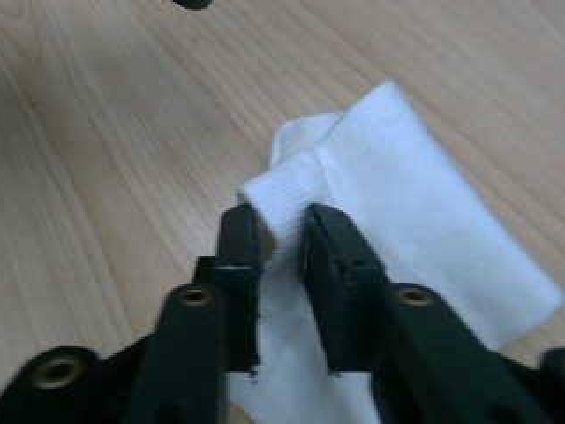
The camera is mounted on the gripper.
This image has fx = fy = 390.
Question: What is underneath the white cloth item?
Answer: The white cloth item is on a light wood-grain surface.

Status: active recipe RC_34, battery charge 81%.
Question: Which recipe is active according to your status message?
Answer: The active recipe is RC_34.

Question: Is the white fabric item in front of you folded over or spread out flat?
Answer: Folded over

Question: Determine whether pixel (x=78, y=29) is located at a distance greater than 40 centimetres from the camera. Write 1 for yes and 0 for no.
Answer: 0

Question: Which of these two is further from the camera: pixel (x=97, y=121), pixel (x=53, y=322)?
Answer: pixel (x=97, y=121)

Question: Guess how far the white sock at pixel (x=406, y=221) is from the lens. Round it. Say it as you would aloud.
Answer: ten centimetres

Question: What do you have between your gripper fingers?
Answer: A piece of white fabric that looks like a sock is between my gripper fingers.

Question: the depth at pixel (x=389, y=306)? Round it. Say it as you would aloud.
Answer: seven centimetres

